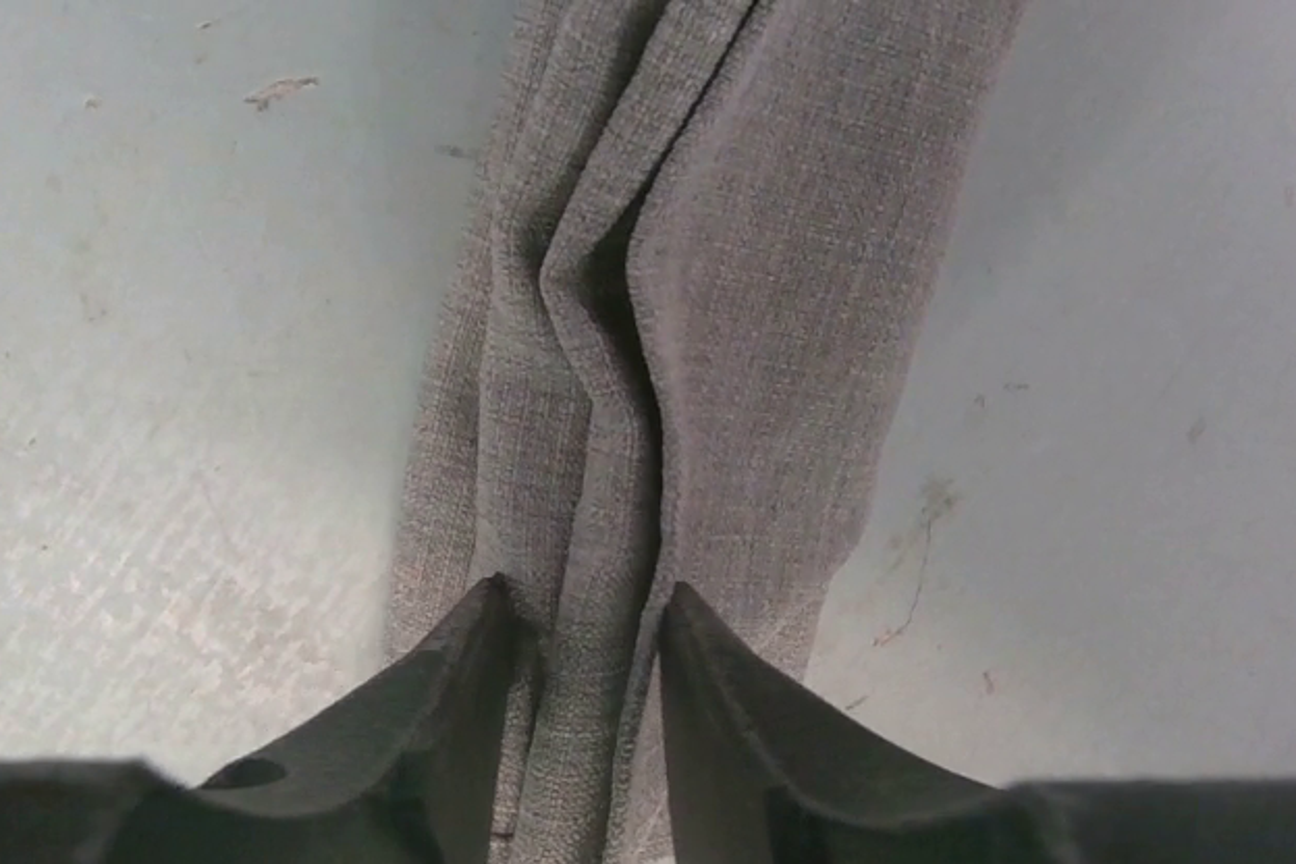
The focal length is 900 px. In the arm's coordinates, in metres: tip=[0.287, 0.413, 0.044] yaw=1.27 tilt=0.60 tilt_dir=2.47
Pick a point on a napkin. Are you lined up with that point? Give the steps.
Napkin: pixel (703, 312)
Going straight down, the gripper lands at: (581, 600)
Error right in the picture ≈ 0.021 m
Error up in the picture ≈ 0.046 m
Picture right, in the arm's axes = (cos(yaw), sin(yaw)) = (cos(1.27), sin(1.27)) = (0.296, 0.955)
Picture up, in the arm's axes = (-sin(yaw), cos(yaw)) = (-0.955, 0.296)
Move = error right × picture right + error up × picture up = 0.021 × (0.296, 0.955) + 0.046 × (-0.955, 0.296) = (-0.038, 0.034) m
Target = tip + move = (0.287, 0.413) + (-0.038, 0.034) = (0.249, 0.447) m
Length of the move = √((-0.038)² + 0.034²) = 0.051 m
Lined up (within 0.02 m)? 0.051 ≥ 0.02, so no
